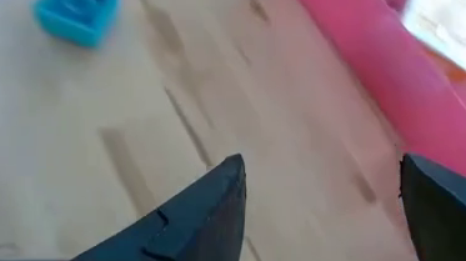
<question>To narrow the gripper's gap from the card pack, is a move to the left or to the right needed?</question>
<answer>Right.</answer>
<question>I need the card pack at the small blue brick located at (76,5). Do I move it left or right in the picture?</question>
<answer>Left.</answer>
